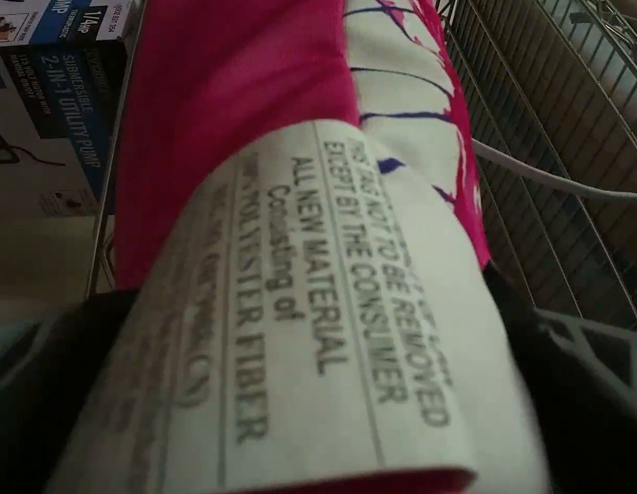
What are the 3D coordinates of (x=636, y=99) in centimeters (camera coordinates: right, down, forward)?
(25.4, -11.2, 37.5)

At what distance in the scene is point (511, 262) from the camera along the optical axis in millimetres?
608

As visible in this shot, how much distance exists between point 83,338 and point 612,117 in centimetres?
44.7

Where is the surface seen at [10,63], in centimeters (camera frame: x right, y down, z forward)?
(-26.5, -15.2, 39.5)

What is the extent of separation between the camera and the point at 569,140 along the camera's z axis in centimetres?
46.9

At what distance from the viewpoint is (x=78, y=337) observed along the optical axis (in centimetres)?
8.2

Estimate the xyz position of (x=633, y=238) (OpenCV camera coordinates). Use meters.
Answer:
(0.265, -0.003, 0.413)

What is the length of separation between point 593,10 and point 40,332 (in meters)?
0.454

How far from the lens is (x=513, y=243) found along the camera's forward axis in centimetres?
59.7

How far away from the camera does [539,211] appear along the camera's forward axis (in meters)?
0.538

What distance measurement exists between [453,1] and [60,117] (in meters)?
0.559

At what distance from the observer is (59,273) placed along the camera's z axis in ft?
2.309

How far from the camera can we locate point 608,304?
1.469 feet

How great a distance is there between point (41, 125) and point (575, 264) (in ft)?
1.744

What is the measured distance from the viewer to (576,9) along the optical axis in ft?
1.419

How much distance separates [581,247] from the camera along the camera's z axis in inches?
18.69
